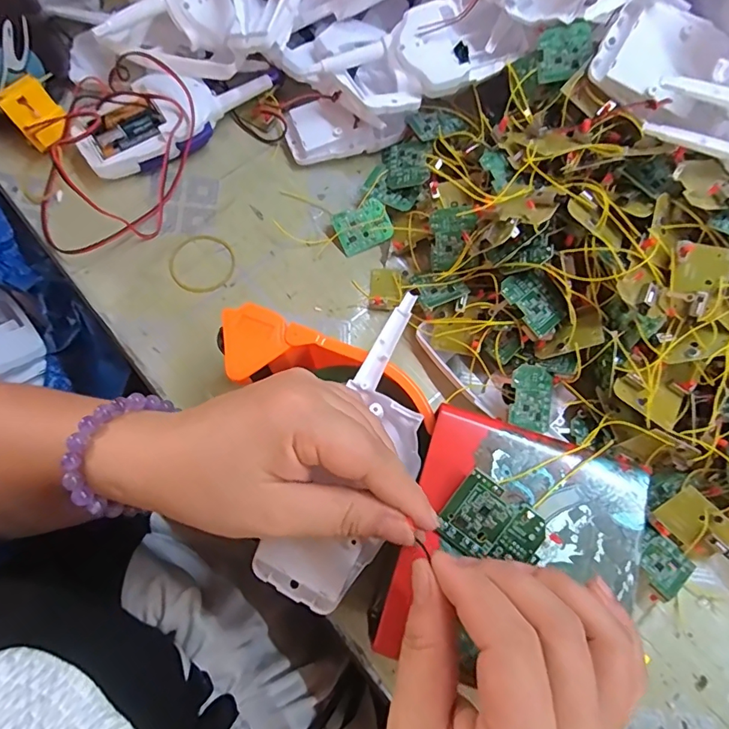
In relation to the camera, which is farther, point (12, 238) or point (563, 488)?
point (12, 238)

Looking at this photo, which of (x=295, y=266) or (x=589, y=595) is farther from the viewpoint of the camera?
(x=295, y=266)

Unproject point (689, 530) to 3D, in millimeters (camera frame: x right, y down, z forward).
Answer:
(204, 105, 298)

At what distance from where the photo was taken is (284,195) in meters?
0.39

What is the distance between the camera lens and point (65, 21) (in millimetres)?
412

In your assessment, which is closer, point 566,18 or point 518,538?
point 518,538

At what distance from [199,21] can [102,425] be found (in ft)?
1.08

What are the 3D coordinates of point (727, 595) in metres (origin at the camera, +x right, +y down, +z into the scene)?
(0.229, 0.146, 0.300)

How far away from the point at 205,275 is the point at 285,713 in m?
0.30

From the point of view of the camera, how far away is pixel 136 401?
232 millimetres

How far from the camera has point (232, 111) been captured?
39.6 cm

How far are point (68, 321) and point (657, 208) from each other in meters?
0.45

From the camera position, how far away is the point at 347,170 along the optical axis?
0.39 metres

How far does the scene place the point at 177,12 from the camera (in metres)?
0.36

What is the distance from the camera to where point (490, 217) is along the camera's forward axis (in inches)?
11.91

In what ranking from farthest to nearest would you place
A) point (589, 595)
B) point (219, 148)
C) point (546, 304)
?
point (219, 148) → point (546, 304) → point (589, 595)

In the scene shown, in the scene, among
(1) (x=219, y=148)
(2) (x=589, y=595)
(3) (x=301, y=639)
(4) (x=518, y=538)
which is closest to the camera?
(2) (x=589, y=595)

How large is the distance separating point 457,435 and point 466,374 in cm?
11.2

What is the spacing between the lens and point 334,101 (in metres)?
0.38

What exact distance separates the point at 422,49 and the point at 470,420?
0.28 m

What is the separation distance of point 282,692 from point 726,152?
423mm

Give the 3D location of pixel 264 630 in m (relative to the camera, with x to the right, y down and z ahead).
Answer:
(-0.070, 0.185, 0.328)

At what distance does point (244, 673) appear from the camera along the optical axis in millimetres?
300
